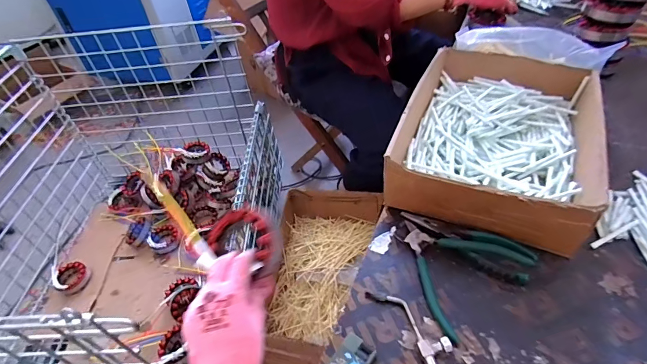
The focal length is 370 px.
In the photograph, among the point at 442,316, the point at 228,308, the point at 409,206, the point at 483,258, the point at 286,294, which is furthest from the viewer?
the point at 286,294

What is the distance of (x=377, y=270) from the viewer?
452 millimetres

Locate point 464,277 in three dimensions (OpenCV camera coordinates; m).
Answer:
(0.166, 0.113, 0.438)

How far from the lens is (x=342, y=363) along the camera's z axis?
371 mm

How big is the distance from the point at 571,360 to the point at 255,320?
312 mm

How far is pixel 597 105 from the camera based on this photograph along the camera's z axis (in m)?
0.51

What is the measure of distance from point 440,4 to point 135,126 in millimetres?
922

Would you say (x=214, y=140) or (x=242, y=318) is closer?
(x=242, y=318)

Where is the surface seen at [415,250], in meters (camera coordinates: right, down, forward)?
(0.113, 0.084, 0.458)

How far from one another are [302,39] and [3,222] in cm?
86.8

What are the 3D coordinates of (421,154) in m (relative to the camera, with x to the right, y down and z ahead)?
(0.145, -0.041, 0.550)

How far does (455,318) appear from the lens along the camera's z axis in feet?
1.32

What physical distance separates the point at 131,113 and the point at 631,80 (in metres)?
1.21

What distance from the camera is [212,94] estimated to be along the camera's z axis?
1.08 metres

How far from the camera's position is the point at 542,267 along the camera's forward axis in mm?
444

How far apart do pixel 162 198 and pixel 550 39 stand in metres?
1.01

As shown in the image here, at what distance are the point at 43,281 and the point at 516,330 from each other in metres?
1.17

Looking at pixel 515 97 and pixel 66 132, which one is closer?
pixel 515 97

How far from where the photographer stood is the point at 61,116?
1093 mm

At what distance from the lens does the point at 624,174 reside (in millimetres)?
543

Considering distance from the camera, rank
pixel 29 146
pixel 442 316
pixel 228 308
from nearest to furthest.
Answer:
pixel 228 308 < pixel 442 316 < pixel 29 146

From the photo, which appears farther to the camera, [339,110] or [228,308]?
[339,110]

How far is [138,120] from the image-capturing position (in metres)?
1.14
